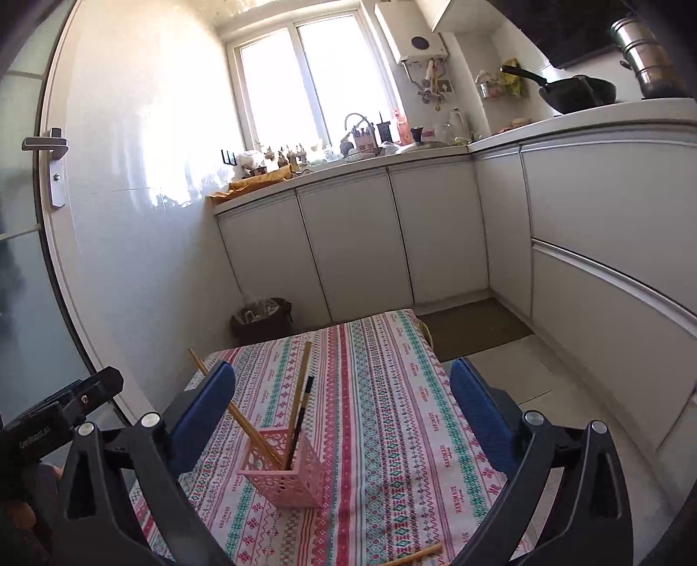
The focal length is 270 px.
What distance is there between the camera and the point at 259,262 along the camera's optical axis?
1185 mm

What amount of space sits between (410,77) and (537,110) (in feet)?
2.65

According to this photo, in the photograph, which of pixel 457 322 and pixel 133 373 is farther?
pixel 457 322

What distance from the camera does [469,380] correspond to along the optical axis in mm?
90

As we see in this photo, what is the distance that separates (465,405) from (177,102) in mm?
1393

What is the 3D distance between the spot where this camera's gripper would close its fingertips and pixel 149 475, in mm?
102

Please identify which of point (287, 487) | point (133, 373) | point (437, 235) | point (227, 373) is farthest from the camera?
point (437, 235)

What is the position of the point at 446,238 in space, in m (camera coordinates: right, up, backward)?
(0.459, 0.222, -1.125)

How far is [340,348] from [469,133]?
1.48 m

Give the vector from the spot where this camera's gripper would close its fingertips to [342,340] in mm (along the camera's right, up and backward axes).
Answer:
(-5, -92, -524)

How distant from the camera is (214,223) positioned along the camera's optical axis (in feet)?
3.59

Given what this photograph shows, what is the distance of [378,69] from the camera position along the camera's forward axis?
4.509ft

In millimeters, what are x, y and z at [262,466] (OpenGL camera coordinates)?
(-102, -225, -274)

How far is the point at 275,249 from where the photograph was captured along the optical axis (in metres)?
1.16

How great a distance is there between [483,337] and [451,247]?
423mm

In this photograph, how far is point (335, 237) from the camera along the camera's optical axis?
113.9 centimetres

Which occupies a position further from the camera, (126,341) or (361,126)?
(361,126)

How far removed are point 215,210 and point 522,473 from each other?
50.59 inches

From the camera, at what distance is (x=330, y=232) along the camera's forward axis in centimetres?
113.3

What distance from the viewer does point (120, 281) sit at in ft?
1.73

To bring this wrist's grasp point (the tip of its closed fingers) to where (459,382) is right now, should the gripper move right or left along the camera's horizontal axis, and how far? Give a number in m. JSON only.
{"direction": "right", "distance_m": 0.046}

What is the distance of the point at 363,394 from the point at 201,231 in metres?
0.92

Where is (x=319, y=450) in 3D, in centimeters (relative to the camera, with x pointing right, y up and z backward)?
(-3.7, -25.2, -36.1)

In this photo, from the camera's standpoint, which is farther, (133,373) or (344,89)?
(344,89)

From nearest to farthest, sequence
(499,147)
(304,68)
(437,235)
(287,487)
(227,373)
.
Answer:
(227,373) → (287,487) → (499,147) → (437,235) → (304,68)

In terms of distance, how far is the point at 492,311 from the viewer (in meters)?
1.13

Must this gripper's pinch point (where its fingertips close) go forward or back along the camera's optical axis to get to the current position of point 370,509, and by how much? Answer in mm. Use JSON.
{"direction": "forward", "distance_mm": 115}
